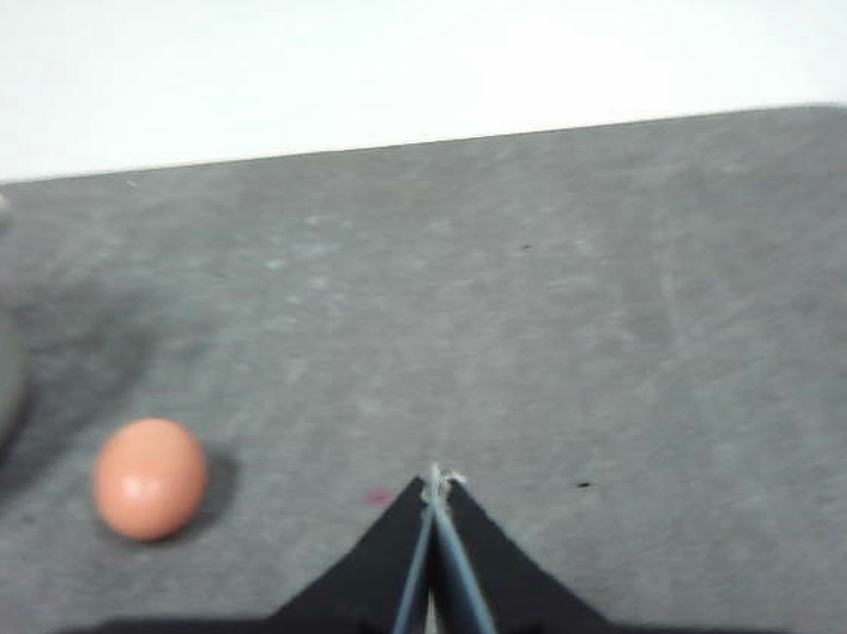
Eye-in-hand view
Please estimate how far the egg lies ahead of the gripper tips along its pointing axis. (Unit: cm)
12.2

Test item: indicate whether the egg is located left or right of the gripper.
left

